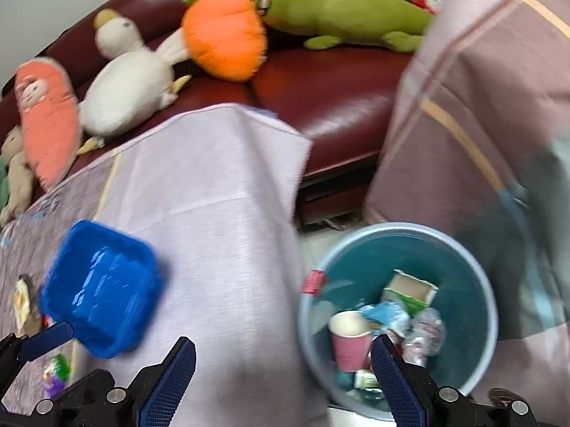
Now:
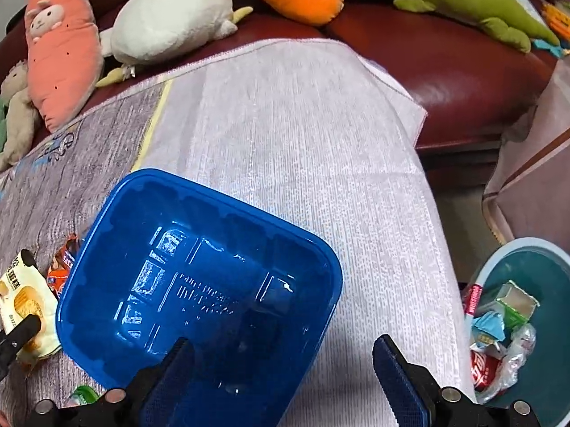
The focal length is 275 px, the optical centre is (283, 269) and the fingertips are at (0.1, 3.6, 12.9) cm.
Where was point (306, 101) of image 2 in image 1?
[187, 162]
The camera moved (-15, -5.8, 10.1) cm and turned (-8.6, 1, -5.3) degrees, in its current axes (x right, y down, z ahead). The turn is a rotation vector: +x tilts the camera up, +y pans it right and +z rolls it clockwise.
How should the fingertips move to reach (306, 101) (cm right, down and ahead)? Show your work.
In image 1: (187, 162)
Lens distortion: too large to triangulate
Estimated depth: about 23.1 cm
Right of the camera: about 2.2 cm
Down from the camera: about -16.3 cm
Offset = (right, down, depth) - fingertips = (2.2, -16.3, 23.1) - (0.1, 3.6, 12.9) = (2.1, -19.9, 10.2) cm
Would the fingertips close on that exact spot? no
